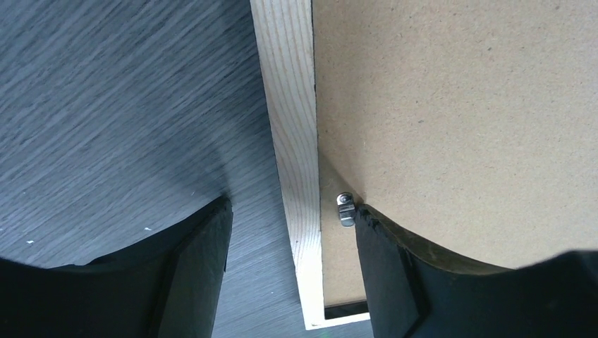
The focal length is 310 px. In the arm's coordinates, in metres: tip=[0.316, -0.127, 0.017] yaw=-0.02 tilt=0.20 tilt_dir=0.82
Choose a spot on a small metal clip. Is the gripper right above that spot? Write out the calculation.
Small metal clip: at (345, 203)
Spot straight below the gripper: (292, 206)
Offset right in the picture ≈ 0.026 m
Offset up in the picture ≈ 0.004 m
Picture right, in the arm's axes = (cos(yaw), sin(yaw)) = (cos(-0.02), sin(-0.02)) = (1.000, -0.020)
Picture up, in the arm's axes = (-sin(yaw), cos(yaw)) = (0.020, 1.000)
Move = offset right * picture right + offset up * picture up = 0.026 * (1.000, -0.020) + 0.004 * (0.020, 1.000) = (0.026, 0.003) m
Goal = tip + move = (0.316, -0.127) + (0.026, 0.003) = (0.342, -0.124) m
Length of the move = sqrt(0.026^2 + 0.003^2) = 0.026 m
Lined up (within 0.02 m)? 0.026 >= 0.02, so no
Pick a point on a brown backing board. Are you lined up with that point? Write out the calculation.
Brown backing board: at (458, 82)
Spot straight below the gripper: (292, 206)
Offset right in the picture ≈ 0.060 m
Offset up in the picture ≈ 0.064 m
Picture right, in the arm's axes = (cos(yaw), sin(yaw)) = (cos(-0.02), sin(-0.02)) = (1.000, -0.020)
Picture up, in the arm's axes = (-sin(yaw), cos(yaw)) = (0.020, 1.000)
Move = offset right * picture right + offset up * picture up = 0.060 * (1.000, -0.020) + 0.064 * (0.020, 1.000) = (0.061, 0.063) m
Goal = tip + move = (0.316, -0.127) + (0.061, 0.063) = (0.377, -0.064) m
Length of the move = sqrt(0.061^2 + 0.063^2) = 0.088 m
Lined up (within 0.02 m)? 0.088 >= 0.02, so no
